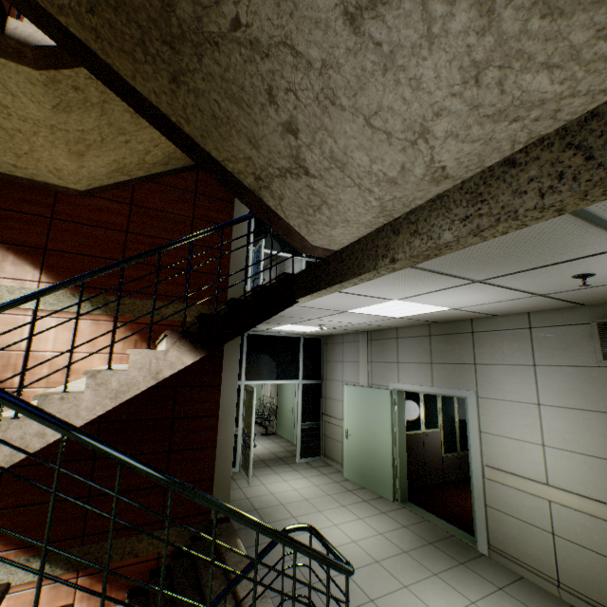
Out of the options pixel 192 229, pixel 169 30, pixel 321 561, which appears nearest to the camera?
pixel 169 30

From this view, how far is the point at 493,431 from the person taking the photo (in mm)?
4316

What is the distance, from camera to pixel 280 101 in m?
1.58

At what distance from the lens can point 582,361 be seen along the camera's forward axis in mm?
3521

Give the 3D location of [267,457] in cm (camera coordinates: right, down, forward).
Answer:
(-96, 415, 817)

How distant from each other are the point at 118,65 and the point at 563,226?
280 centimetres

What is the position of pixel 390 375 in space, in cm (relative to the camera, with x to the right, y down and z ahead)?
(178, 147, 624)

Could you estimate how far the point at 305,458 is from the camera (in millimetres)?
7934

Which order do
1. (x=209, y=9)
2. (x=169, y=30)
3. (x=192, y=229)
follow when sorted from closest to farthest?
(x=209, y=9) < (x=169, y=30) < (x=192, y=229)

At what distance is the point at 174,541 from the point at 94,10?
241 inches

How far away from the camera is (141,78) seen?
6.33 ft

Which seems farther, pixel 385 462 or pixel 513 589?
pixel 385 462

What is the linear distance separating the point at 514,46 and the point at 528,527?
509 cm

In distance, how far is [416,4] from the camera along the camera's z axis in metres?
1.03

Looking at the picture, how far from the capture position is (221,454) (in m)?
5.17

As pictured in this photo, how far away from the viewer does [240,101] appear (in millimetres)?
1700

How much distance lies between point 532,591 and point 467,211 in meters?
4.70

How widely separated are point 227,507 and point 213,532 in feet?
0.51

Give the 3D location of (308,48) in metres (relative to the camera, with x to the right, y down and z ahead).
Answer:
(0.02, -1.10, 1.31)

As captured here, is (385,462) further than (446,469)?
No

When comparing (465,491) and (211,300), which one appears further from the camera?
(465,491)

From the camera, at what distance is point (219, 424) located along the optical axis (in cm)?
523

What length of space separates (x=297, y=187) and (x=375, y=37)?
37.7 inches
